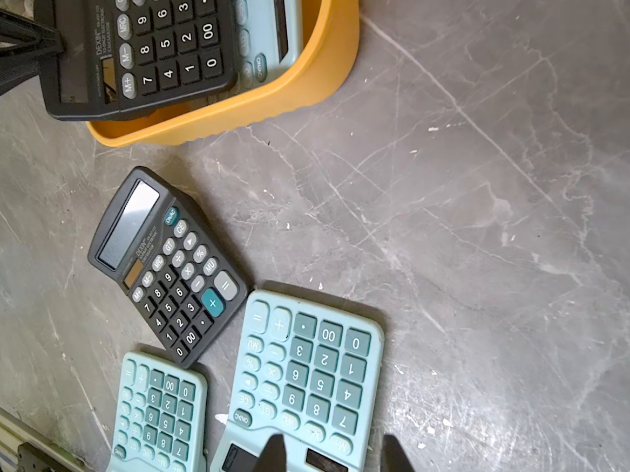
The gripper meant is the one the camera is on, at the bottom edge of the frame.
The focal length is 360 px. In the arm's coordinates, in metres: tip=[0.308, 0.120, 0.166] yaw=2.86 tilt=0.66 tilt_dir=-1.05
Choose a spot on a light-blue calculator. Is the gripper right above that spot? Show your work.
Light-blue calculator: pixel (305, 381)
Spot straight below the gripper: (449, 323)
Offset right in the image ≈ -0.099 m
Offset up in the image ≈ -0.047 m
Image right, in the arm's axes = (cos(yaw), sin(yaw)) = (cos(2.86), sin(2.86)) = (-0.961, 0.278)
Image up, in the arm's axes = (-sin(yaw), cos(yaw)) = (-0.278, -0.961)
Move = offset right × image right + offset up × image up = -0.099 × (-0.961, 0.278) + (-0.047) × (-0.278, -0.961) = (0.108, 0.018) m
Goal = tip + move = (0.308, 0.120) + (0.108, 0.018) = (0.416, 0.138) m
Length of the move = √(0.108² + 0.018²) = 0.109 m
Lined up (within 0.02 m)? 0.109 ≥ 0.02, so no
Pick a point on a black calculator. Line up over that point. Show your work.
Black calculator: pixel (136, 7)
Spot straight below the gripper: (449, 323)
Offset right in the image ≈ -0.220 m
Offset up in the image ≈ 0.216 m
Image right, in the arm's axes = (cos(yaw), sin(yaw)) = (cos(2.86), sin(2.86)) = (-0.961, 0.278)
Image up, in the arm's axes = (-sin(yaw), cos(yaw)) = (-0.278, -0.961)
Move = offset right × image right + offset up × image up = -0.220 × (-0.961, 0.278) + 0.216 × (-0.278, -0.961) = (0.151, -0.269) m
Goal = tip + move = (0.308, 0.120) + (0.151, -0.269) = (0.459, -0.149) m
Length of the move = √(0.151² + (-0.269)²) = 0.308 m
Lined up already (within 0.02 m)? 0.308 ≥ 0.02, so no
